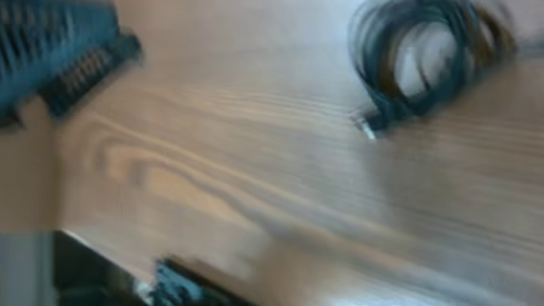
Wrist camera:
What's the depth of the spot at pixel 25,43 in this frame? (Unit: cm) Roughly 21.9 cm.
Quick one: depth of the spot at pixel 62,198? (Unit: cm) Looks like 92.3 cm.
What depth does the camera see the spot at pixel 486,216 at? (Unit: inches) Depth: 12.7 in.
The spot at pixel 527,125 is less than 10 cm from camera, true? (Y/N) N
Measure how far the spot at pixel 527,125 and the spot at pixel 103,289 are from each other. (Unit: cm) Best guess: 262.0 cm.
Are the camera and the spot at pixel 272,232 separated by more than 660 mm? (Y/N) N
